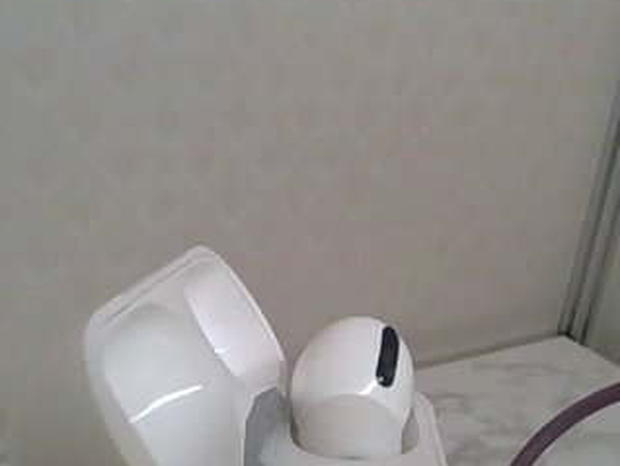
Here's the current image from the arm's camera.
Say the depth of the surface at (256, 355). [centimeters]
about 10 centimeters

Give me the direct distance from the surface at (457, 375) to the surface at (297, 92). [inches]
about 14 inches

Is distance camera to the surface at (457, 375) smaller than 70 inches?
yes

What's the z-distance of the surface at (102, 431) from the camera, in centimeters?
about 6 centimeters

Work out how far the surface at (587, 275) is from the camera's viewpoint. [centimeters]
about 97 centimeters

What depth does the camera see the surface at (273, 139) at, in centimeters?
about 67 centimeters

